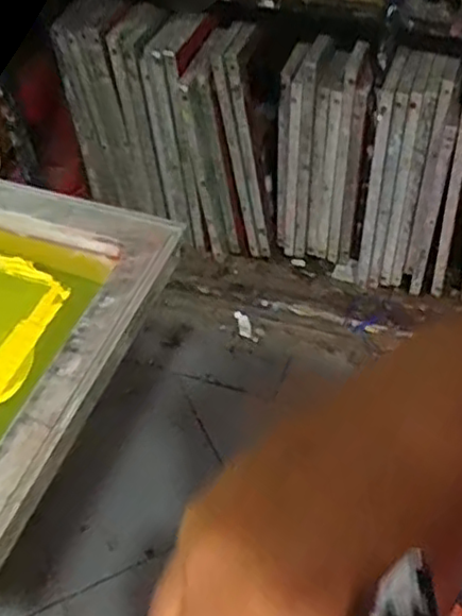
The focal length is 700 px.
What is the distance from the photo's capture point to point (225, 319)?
1807mm

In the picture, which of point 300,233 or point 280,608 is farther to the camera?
point 300,233

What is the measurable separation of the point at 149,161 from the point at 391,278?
2.002 ft

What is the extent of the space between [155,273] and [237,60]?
91.5cm

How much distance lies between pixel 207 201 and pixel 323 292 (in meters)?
0.38

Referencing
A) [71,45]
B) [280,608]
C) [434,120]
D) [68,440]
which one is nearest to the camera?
[280,608]

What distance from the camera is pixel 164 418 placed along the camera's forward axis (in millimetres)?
1639

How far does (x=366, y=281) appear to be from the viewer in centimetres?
164.8

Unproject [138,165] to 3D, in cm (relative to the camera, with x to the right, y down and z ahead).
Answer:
(-20.1, -31.6, 162.9)

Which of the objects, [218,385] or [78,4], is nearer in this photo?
[78,4]

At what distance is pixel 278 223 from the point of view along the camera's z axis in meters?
1.69

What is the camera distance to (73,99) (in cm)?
161.0

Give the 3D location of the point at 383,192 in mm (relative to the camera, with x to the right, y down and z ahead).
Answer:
(323, -241, 1475)

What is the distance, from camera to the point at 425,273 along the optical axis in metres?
1.61

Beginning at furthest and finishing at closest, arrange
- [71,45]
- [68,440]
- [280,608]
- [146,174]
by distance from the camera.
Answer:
[146,174], [71,45], [68,440], [280,608]

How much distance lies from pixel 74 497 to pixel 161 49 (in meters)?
0.93

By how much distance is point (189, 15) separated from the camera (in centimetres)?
138.2

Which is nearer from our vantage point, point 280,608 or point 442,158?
point 280,608

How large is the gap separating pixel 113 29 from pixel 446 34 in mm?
637

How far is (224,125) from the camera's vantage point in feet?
4.92

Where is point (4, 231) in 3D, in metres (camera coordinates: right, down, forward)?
(-0.205, -0.069, 0.677)

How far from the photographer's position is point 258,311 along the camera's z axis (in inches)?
67.87

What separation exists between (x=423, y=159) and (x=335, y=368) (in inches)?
23.82
